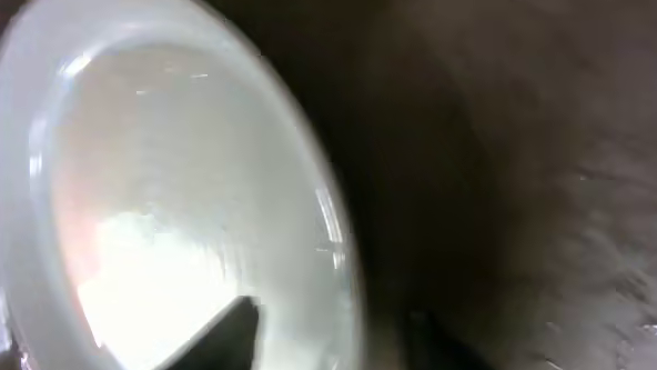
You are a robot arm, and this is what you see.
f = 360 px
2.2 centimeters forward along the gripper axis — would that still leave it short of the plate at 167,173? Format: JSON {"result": true}
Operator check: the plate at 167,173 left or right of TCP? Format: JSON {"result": "left"}
